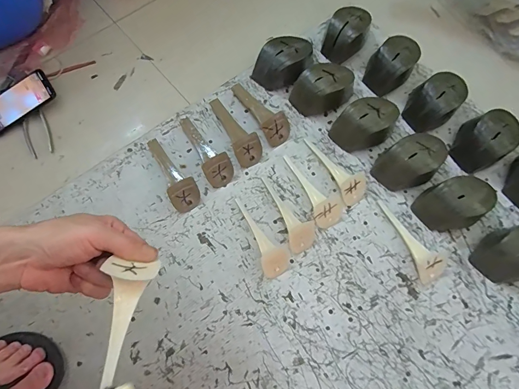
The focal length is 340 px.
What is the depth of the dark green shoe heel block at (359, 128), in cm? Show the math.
Opposite edges: (385, 99), (344, 150)
Physical size ≈ 11.0 cm
Size in the image = √((385 - 344)² + (150 - 99)²) = 65 px
Distance = focal length · physical size / size in the image = 340 · 11.0 / 65 = 57.5 cm
